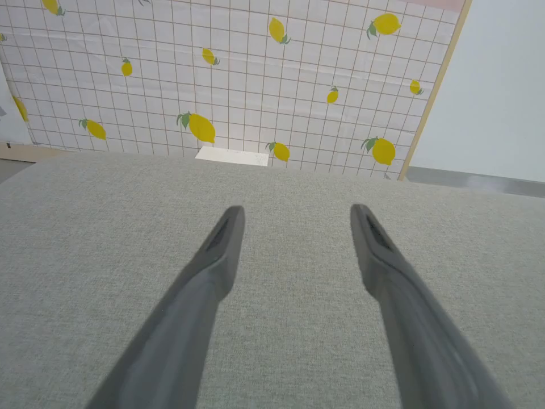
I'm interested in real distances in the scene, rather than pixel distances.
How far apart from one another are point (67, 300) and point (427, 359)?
9.26 inches

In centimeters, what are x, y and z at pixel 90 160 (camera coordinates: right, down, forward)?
(-25.8, -6.3, 39.8)

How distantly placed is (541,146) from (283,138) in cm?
107.9

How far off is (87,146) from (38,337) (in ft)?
3.081

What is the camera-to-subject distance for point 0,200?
312 mm

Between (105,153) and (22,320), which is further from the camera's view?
(105,153)

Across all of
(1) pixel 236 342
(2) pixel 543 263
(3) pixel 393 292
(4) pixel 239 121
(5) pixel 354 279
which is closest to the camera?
(3) pixel 393 292

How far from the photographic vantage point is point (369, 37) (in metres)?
0.713

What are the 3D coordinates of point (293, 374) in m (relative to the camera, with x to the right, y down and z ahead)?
(0.013, 0.106, 0.174)

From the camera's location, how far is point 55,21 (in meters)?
0.728

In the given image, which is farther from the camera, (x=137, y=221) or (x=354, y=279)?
(x=137, y=221)

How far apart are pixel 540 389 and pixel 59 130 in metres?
1.217

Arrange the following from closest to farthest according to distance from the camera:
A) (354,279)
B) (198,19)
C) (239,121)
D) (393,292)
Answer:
(393,292) → (354,279) → (198,19) → (239,121)

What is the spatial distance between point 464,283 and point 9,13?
1.161 m

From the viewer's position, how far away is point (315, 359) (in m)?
0.182

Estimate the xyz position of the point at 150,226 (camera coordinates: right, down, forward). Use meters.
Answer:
(-0.118, 0.021, 0.276)

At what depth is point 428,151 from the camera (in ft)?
3.564

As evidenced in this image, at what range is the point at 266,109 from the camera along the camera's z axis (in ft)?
2.764

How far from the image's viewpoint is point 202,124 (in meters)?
0.882

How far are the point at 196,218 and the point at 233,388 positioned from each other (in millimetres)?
164

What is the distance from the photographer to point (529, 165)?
1.094m

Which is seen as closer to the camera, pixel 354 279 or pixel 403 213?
pixel 354 279

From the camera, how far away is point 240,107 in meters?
0.843
